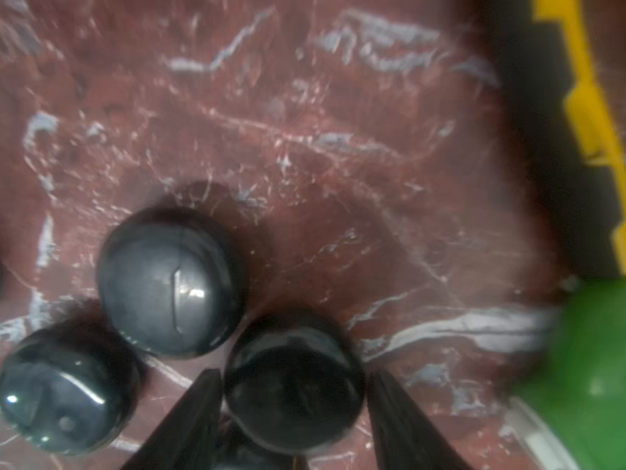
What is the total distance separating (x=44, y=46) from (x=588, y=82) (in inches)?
6.17

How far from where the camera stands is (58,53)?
3.13 inches

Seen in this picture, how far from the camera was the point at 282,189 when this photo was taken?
0.090 meters

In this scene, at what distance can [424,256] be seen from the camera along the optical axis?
0.314ft

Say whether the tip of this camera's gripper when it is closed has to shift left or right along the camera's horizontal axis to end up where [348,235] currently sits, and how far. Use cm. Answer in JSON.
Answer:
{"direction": "right", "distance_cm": 1.9}

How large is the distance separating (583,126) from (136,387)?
6.47 inches

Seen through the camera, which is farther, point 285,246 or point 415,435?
point 285,246

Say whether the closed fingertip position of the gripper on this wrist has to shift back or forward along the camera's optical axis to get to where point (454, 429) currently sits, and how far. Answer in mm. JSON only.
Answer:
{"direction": "forward", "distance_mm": 18}

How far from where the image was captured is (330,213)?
0.303 ft

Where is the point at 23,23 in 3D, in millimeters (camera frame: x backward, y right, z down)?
(-77, -94, -64)

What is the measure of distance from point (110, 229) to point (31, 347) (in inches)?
1.84

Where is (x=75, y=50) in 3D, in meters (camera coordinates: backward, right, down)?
(-0.079, -0.078, -0.056)

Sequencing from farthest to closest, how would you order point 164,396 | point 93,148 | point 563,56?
point 164,396 → point 93,148 → point 563,56

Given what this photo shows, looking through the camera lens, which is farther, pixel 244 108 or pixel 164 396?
pixel 164 396

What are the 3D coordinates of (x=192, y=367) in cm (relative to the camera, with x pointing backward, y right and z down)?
(-10.8, -5.1, 5.2)

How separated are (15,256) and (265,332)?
0.107 meters

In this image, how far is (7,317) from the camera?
0.103 meters

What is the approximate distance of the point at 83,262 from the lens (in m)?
0.097

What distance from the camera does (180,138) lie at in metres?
0.086

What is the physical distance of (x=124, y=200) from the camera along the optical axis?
0.091 meters

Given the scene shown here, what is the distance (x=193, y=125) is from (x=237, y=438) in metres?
0.108

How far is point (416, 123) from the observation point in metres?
0.085

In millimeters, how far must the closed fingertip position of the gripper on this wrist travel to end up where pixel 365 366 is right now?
30

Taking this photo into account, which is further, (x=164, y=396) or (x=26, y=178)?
(x=164, y=396)

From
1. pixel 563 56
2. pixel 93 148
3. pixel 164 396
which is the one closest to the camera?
pixel 563 56

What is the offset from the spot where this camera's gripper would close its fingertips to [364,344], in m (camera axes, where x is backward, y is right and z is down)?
(-0.009, 0.026, -0.010)

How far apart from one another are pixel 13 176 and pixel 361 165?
0.416 ft
